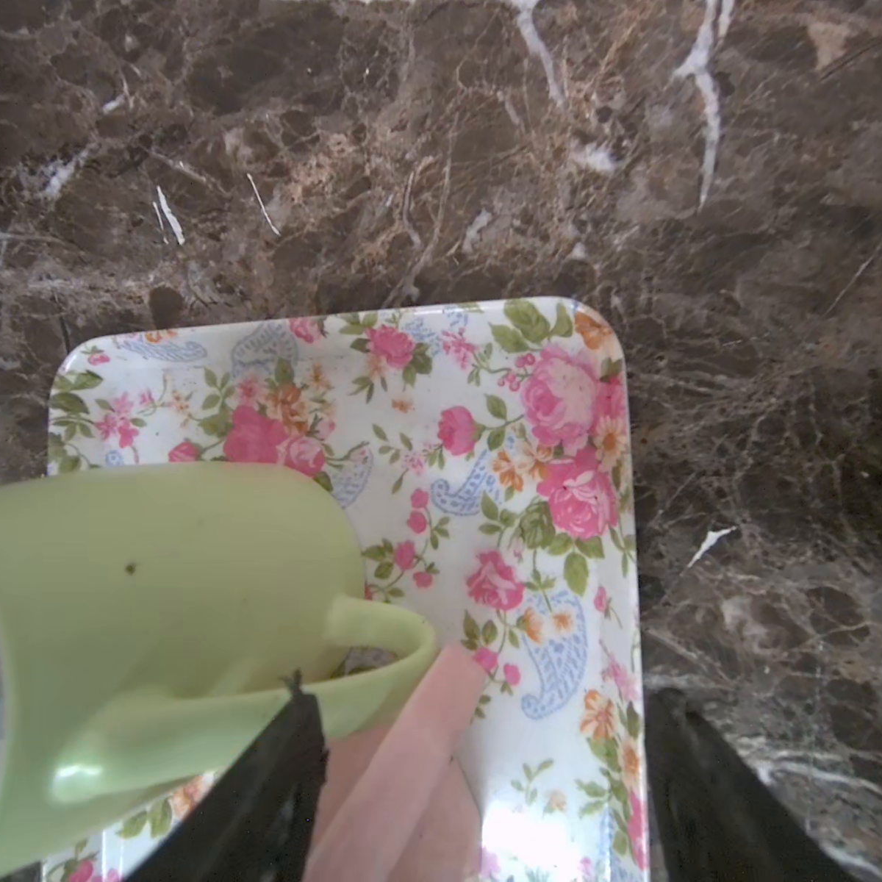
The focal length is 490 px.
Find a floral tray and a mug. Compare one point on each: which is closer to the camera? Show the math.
Floral tray: at (452, 414), depth ~ 17.3 cm
Mug: at (45, 644), depth ~ 8.1 cm
Depths: 8.1 < 17.3
Closer to the camera: mug
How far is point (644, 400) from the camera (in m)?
0.165
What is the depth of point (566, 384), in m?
0.167
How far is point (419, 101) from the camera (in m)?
0.185
